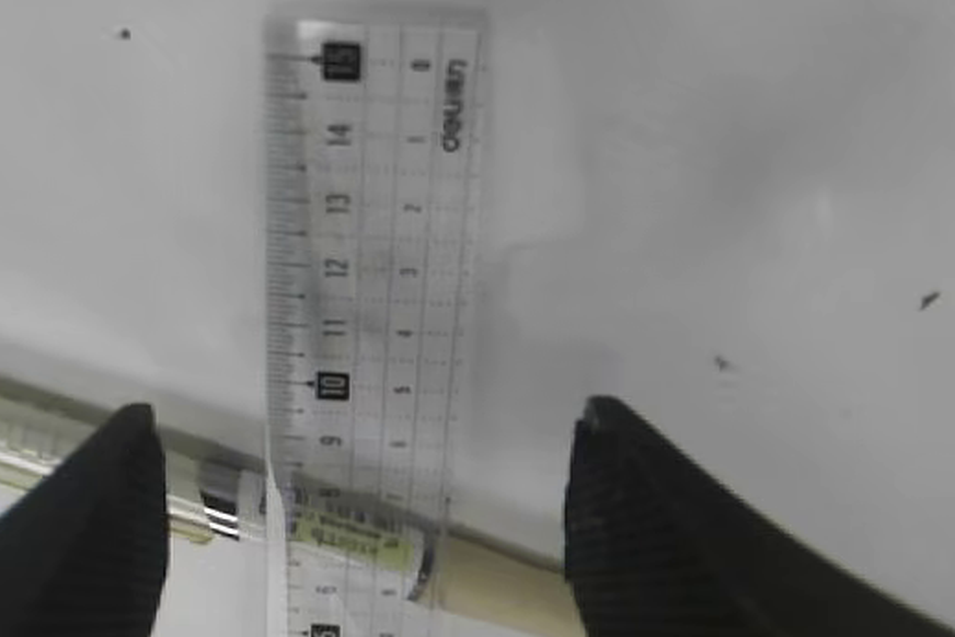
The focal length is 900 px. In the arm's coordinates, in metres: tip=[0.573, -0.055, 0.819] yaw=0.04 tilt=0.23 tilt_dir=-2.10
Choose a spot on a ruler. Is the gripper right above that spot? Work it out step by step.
Ruler: pixel (376, 98)
Going straight down, the gripper lands at: (377, 310)
Offset right in the image: about -0.002 m
Offset up in the image: about 0.035 m
Image right, in the arm's axes = (cos(yaw), sin(yaw)) = (cos(0.04), sin(0.04)) = (0.999, 0.040)
Image up, in the arm's axes = (-sin(yaw), cos(yaw)) = (-0.040, 0.999)
Move = offset right * image right + offset up * image up = -0.002 * (0.999, 0.040) + 0.035 * (-0.040, 0.999) = (-0.003, 0.035) m
New position = tip + move = (0.573, -0.055) + (-0.003, 0.035) = (0.570, -0.020) m
Distance to move = sqrt((-0.003)^2 + 0.035^2) = 0.035 m
Lined up (within 0.02 m)? 0.035 >= 0.02, so no
